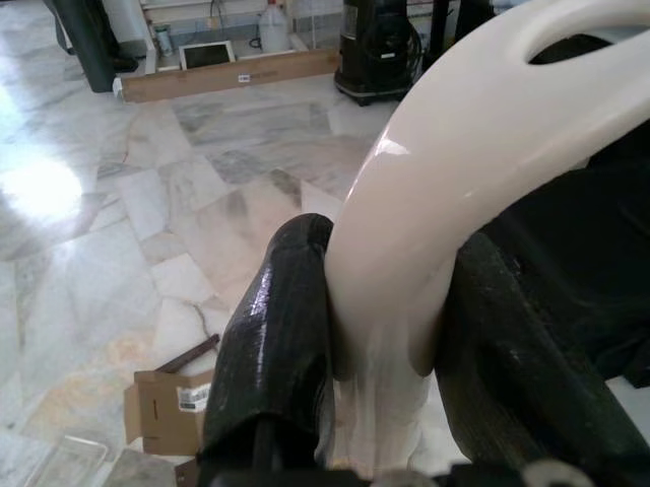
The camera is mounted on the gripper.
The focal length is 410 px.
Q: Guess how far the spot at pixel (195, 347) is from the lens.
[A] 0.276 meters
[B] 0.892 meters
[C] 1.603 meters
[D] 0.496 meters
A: B
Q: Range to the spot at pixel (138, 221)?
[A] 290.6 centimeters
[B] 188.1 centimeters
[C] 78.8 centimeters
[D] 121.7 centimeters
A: D
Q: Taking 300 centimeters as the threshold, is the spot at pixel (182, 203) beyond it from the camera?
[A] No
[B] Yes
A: A
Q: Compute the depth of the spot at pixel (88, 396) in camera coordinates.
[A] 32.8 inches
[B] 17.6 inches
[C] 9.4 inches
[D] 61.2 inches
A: A
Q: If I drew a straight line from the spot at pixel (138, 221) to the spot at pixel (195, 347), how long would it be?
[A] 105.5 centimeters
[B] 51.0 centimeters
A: B
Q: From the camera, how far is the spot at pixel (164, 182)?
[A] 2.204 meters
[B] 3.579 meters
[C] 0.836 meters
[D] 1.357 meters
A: D
